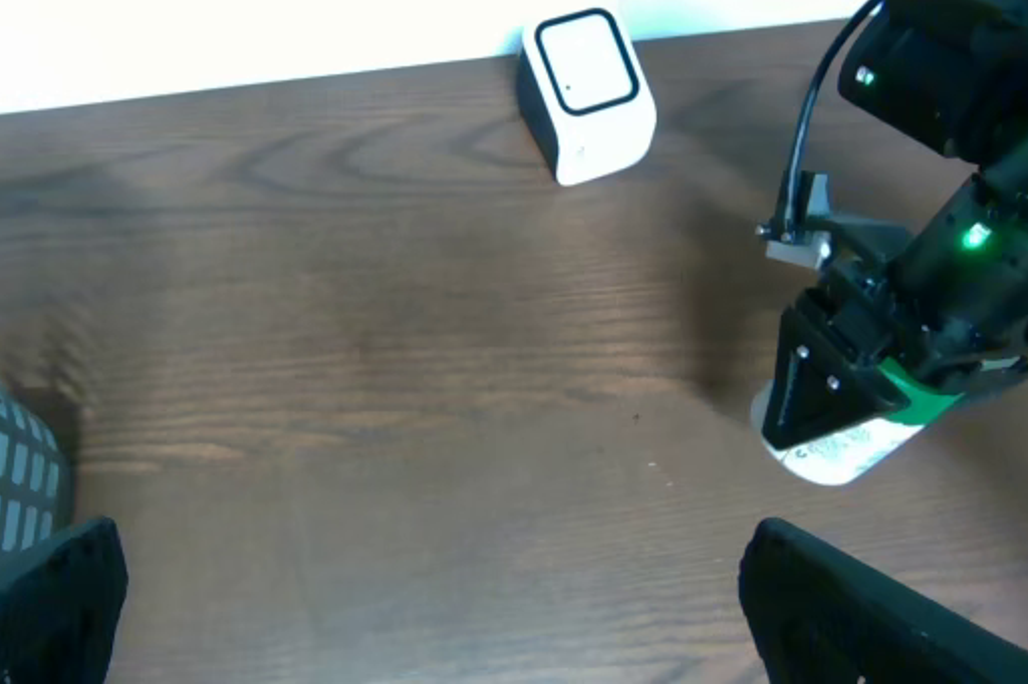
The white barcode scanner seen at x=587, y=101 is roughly 10.0 cm across.
